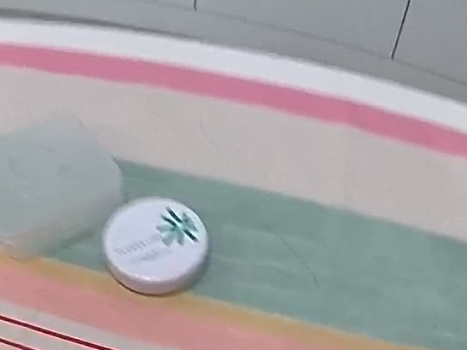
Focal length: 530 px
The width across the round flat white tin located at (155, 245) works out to 0.058 metres.
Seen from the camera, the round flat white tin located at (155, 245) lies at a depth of 0.284 metres.
